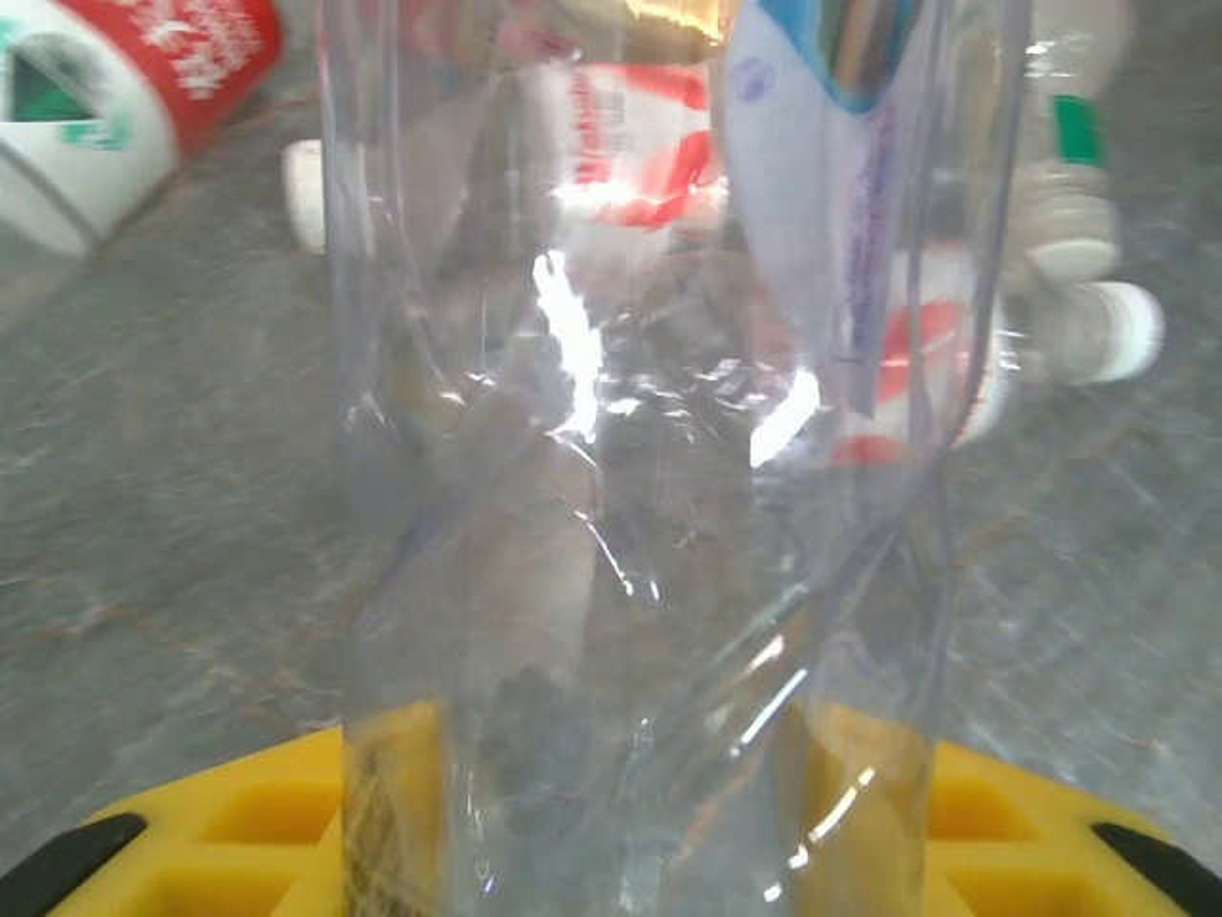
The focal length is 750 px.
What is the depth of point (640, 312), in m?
0.213
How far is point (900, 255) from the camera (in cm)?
21.7
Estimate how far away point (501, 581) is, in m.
0.217
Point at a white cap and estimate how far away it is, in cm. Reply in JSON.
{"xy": [302, 157], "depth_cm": 20.6}
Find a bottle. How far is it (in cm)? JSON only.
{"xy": [1062, 211], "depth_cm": 24.8}
